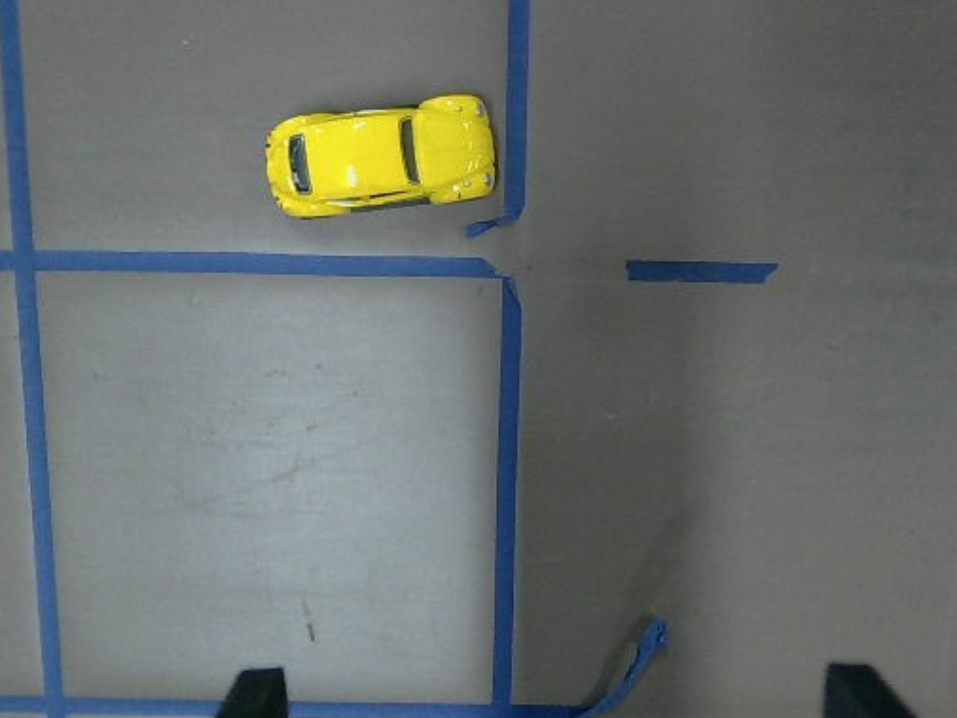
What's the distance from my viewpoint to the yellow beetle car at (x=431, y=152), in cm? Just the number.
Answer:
39.6
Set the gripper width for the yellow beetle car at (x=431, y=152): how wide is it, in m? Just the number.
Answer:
0.042
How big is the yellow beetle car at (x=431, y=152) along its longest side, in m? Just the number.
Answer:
0.104
